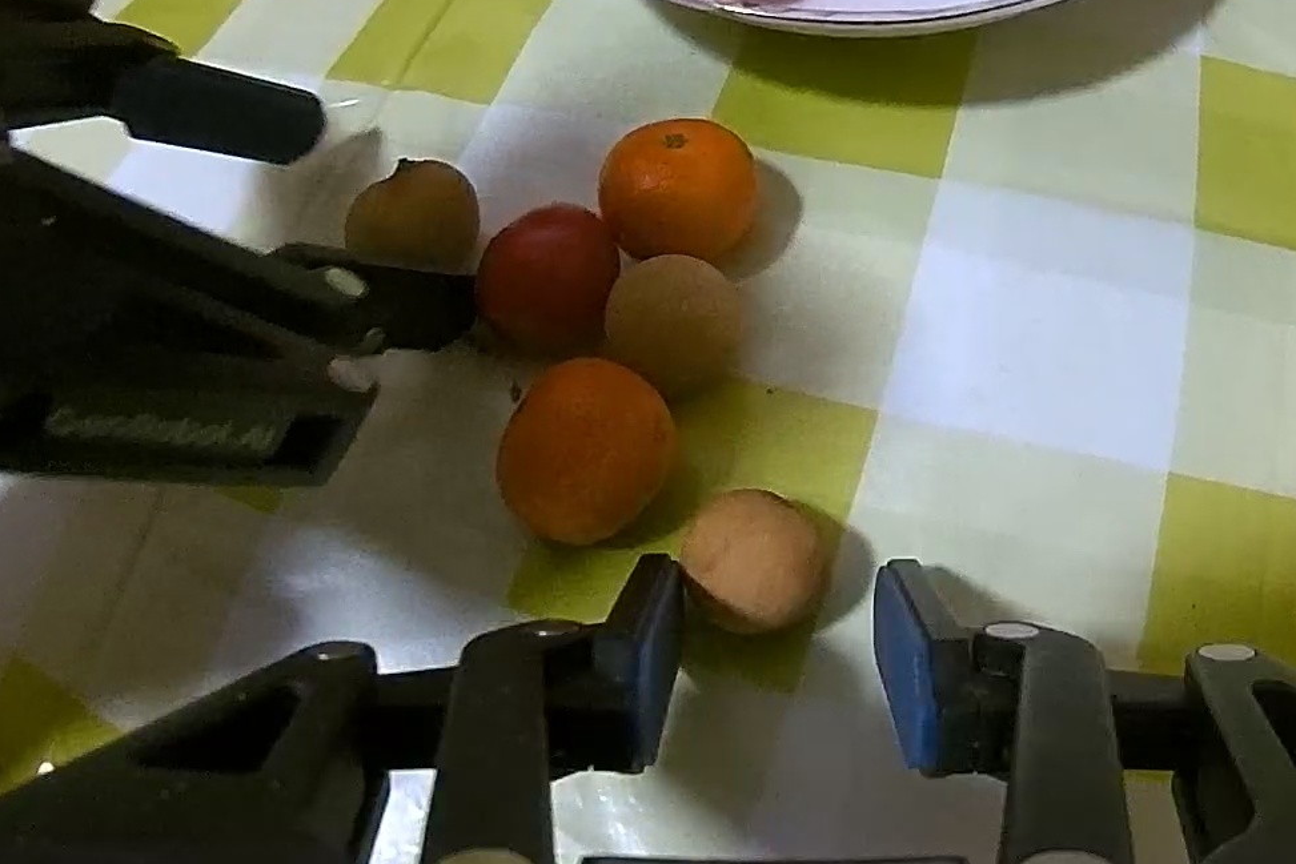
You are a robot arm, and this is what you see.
Prompt: To switch this shot from landscape to portrait, suppose you rotate it a quarter turn to the right, clockwise. Would the red tomato located at x=546, y=278 then sit above or below the pale brown fruit located at x=757, y=561?
Response: Above

Prompt: Putting the pale brown fruit located at x=757, y=561 and the red tomato located at x=546, y=278 in a lunchbox without changing their sideways order in the image, on which side does the pale brown fruit located at x=757, y=561 end up: left or right?
Response: Right

Prompt: If pixels are streamed from the bottom row upward, does the red tomato located at x=546, y=278 arrive after the pale brown fruit located at x=757, y=561?
Response: Yes

